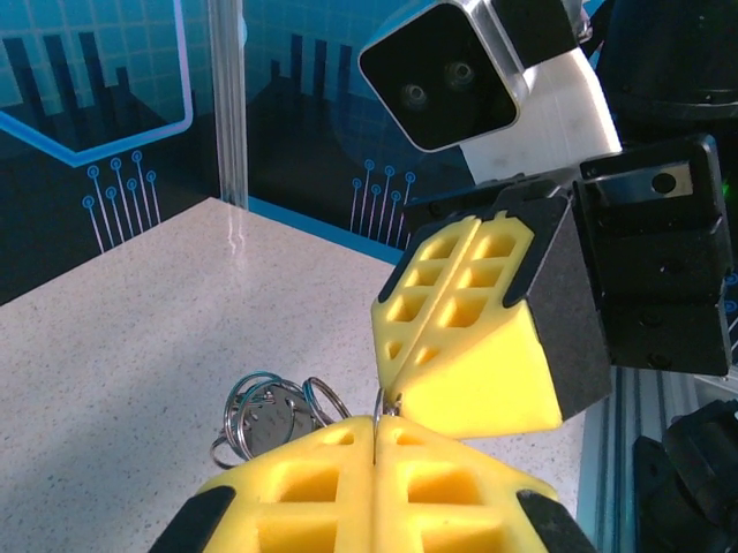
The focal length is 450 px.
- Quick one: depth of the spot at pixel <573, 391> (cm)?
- About 11.2cm.
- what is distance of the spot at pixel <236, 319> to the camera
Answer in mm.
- About 596mm.
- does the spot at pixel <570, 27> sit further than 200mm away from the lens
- No.
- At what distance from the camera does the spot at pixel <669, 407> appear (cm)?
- About 56.2cm.
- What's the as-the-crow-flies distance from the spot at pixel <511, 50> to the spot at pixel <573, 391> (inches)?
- About 3.7in.
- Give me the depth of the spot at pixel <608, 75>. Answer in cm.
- About 17.9cm.
